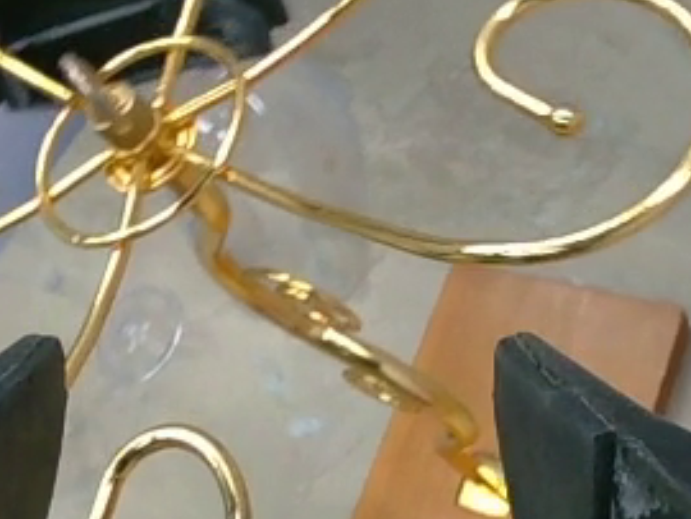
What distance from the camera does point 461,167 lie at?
0.588 m

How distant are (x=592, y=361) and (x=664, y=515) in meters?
0.404

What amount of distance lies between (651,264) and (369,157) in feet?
0.623

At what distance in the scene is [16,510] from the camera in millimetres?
120

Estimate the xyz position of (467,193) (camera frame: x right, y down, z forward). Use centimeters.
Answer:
(6.9, -3.8, 57.8)

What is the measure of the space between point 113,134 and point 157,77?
71 millimetres

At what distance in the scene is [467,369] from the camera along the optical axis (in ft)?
1.658

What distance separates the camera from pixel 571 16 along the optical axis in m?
0.602

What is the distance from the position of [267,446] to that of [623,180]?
24.0 cm

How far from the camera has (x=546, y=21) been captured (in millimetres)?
608

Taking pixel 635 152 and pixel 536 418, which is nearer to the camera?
pixel 536 418

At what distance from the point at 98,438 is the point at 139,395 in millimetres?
37

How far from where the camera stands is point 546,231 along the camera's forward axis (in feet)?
1.783

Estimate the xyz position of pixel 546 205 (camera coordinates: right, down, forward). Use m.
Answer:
(0.108, -0.029, 0.551)

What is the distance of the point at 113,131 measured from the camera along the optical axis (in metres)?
0.237

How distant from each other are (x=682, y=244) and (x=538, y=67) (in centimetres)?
14.7

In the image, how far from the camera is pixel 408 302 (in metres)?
0.562

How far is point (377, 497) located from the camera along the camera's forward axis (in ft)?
1.623

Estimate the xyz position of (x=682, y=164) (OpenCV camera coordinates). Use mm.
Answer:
(170, -48, 519)
